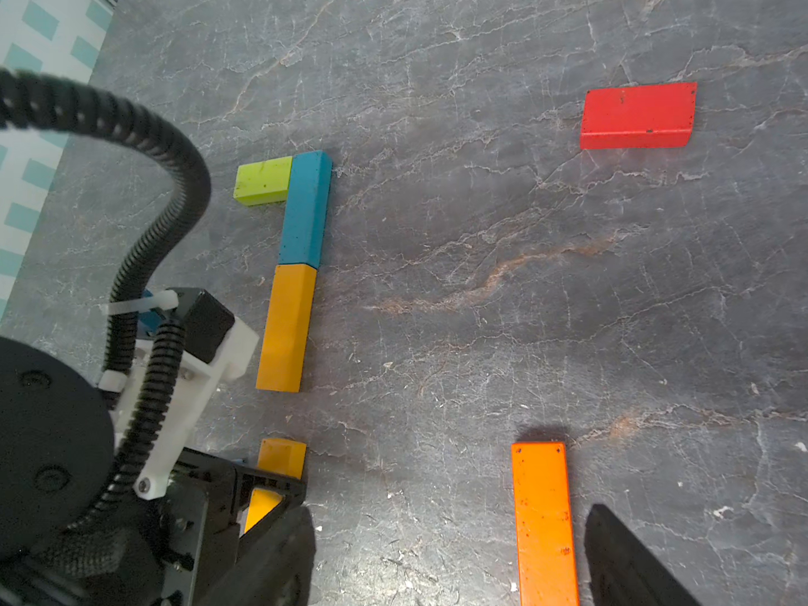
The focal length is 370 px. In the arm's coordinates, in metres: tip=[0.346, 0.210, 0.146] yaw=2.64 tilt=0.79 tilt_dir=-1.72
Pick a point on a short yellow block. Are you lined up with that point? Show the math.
Short yellow block: at (282, 455)
Spot straight below the gripper: (523, 482)
Error right in the picture ~ -0.168 m
Error up in the picture ~ 0.009 m
Picture right, in the arm's axes = (cos(yaw), sin(yaw)) = (cos(2.64), sin(2.64)) = (-0.877, 0.481)
Picture up, in the arm's axes = (-sin(yaw), cos(yaw)) = (-0.481, -0.877)
Move = error right * picture right + error up * picture up = -0.168 * (-0.877, 0.481) + 0.009 * (-0.481, -0.877) = (0.143, -0.089) m
Goal = tip + move = (0.346, 0.210) + (0.143, -0.089) = (0.489, 0.121) m
Length of the move = sqrt(0.143**2 + (-0.089)**2) = 0.168 m
Lined up (within 0.02 m)? 0.168 >= 0.02, so no
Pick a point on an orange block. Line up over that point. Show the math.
Orange block: at (538, 460)
Spot straight below the gripper: (523, 482)
Error right in the picture ~ 0.009 m
Error up in the picture ~ 0.012 m
Picture right, in the arm's axes = (cos(yaw), sin(yaw)) = (cos(2.64), sin(2.64)) = (-0.877, 0.481)
Picture up, in the arm's axes = (-sin(yaw), cos(yaw)) = (-0.481, -0.877)
Move = error right * picture right + error up * picture up = 0.009 * (-0.877, 0.481) + 0.012 * (-0.481, -0.877) = (-0.014, -0.006) m
Goal = tip + move = (0.346, 0.210) + (-0.014, -0.006) = (0.332, 0.204) m
Length of the move = sqrt((-0.014)**2 + (-0.006)**2) = 0.015 m
Lined up before the move (within 0.02 m)? 0.015 < 0.02, so yes
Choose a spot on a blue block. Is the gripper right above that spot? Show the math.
Blue block: at (312, 165)
Spot straight below the gripper: (523, 482)
Error right in the picture ~ -0.159 m
Error up in the picture ~ 0.219 m
Picture right, in the arm's axes = (cos(yaw), sin(yaw)) = (cos(2.64), sin(2.64)) = (-0.877, 0.481)
Picture up, in the arm's axes = (-sin(yaw), cos(yaw)) = (-0.481, -0.877)
Move = error right * picture right + error up * picture up = -0.159 * (-0.877, 0.481) + 0.219 * (-0.481, -0.877) = (0.034, -0.269) m
Goal = tip + move = (0.346, 0.210) + (0.034, -0.269) = (0.380, -0.059) m
Length of the move = sqrt(0.034**2 + (-0.269)**2) = 0.271 m
Lined up (within 0.02 m)? 0.271 >= 0.02, so no
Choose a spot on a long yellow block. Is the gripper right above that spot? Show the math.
Long yellow block: at (294, 276)
Spot straight below the gripper: (523, 482)
Error right in the picture ~ -0.169 m
Error up in the picture ~ 0.132 m
Picture right, in the arm's axes = (cos(yaw), sin(yaw)) = (cos(2.64), sin(2.64)) = (-0.877, 0.481)
Picture up, in the arm's axes = (-sin(yaw), cos(yaw)) = (-0.481, -0.877)
Move = error right * picture right + error up * picture up = -0.169 * (-0.877, 0.481) + 0.132 * (-0.481, -0.877) = (0.085, -0.197) m
Goal = tip + move = (0.346, 0.210) + (0.085, -0.197) = (0.431, 0.013) m
Length of the move = sqrt(0.085**2 + (-0.197)**2) = 0.215 m
Lined up (within 0.02 m)? 0.215 >= 0.02, so no
